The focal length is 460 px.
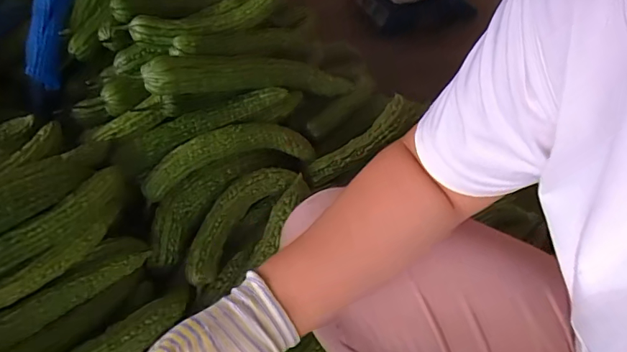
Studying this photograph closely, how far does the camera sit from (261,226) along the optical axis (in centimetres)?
67.9

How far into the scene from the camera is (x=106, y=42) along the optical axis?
2.131ft

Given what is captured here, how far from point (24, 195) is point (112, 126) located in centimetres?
16.0

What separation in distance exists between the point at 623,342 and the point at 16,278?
55.5cm

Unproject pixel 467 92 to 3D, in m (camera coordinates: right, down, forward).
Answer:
(0.103, -0.056, 0.307)

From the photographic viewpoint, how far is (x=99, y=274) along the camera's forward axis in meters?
0.546

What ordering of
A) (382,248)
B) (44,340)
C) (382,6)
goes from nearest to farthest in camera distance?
(382,248), (44,340), (382,6)

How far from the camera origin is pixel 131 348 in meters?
0.522

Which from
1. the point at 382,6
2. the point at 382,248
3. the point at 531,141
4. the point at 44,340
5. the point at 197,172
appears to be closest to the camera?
the point at 531,141

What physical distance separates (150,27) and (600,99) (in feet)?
1.870

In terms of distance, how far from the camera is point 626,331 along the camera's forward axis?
240 mm

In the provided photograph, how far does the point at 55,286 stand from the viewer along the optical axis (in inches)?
20.58

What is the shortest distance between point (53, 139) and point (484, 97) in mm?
536

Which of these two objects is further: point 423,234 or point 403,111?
point 403,111

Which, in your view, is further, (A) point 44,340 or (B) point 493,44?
(A) point 44,340

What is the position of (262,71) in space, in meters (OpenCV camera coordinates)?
(-0.072, -0.148, 0.649)

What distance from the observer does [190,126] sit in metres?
0.645

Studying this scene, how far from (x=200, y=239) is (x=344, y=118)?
294 mm

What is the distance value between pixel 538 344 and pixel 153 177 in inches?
19.61

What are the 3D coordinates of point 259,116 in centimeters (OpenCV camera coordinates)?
(-8.0, -8.7, 67.6)

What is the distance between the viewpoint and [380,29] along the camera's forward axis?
4.218 feet

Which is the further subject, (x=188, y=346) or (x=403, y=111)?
(x=403, y=111)

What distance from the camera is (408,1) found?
1288mm
